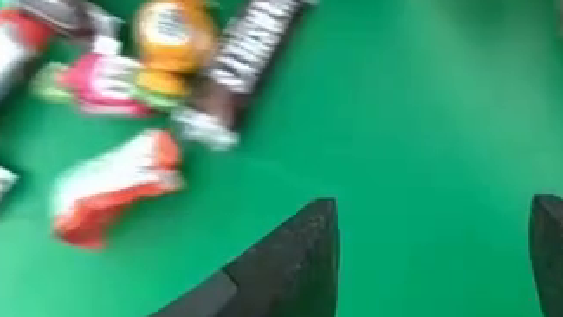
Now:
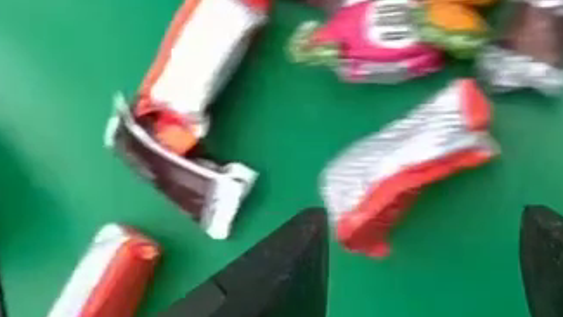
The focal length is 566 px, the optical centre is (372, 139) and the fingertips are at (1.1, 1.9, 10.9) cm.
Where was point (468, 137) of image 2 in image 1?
[156, 173]
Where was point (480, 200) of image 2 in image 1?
[167, 219]
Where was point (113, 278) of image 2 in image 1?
out of view
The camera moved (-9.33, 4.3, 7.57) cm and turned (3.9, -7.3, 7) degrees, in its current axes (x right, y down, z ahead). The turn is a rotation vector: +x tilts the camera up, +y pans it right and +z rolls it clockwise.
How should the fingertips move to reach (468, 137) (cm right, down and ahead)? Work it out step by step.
Match in image 1: (156, 173)
Lens distortion: small
Without the rotation = (156, 173) rotated by (-3.9, 7.3, -7) degrees = (242, 231)
Disparity in x = 242 - 468 = -226 px
Pixels from centre = 242 - 372 = -130 px
Depth = (focal length · move right - pixels from centre · move ahead) / disparity = (566 · (-9.33) - (-130) · 7.57) / (-226) = (-5280.78 - (-984.1)) / (-226) = -4296.68 / (-226) = 19.0 cm
Right of the camera = (x - centre x) · depth / focal length = (468 - 372) · 19.0 / 566 = 3.2 cm
Down from the camera = (y - centre y) · depth / focal length = (137 - 139) · 19.0 / 566 = -0.1 cm
From the fingertips = (right, down, depth) - fingertips = (3.2, -0.1, 19.0) - (1.1, 1.9, 10.9) = (2.1, -2.0, 8.1) cm
If I closed now, would that point be between the fingertips? no
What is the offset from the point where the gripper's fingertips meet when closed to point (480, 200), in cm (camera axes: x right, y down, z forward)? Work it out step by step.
Match in image 1: (167, 219)
Lens distortion: small
Without the rotation = (167, 219) rotated by (-3.9, 7.3, -7) degrees = (256, 275)
Disparity in x = 256 - 480 = -224 px
Pixels from centre = 256 - 372 = -116 px
Depth = (focal length · move right - pixels from centre · move ahead) / disparity = (566 · (-9.33) - (-116) · 7.57) / (-224) = (-5280.78 - (-878.12)) / (-224) = -4402.66 / (-224) = 19.7 cm
Right of the camera = (x - centre x) · depth / focal length = (480 - 372) · 19.7 / 566 = 3.8 cm
Down from the camera = (y - centre y) · depth / focal length = (200 - 139) · 19.7 / 566 = 2.1 cm
From the fingertips = (right, down, depth) - fingertips = (3.8, 2.1, 19.7) - (1.1, 1.9, 10.9) = (2.7, 0.2, 8.8) cm
If I closed now, would that point be between the fingertips? no
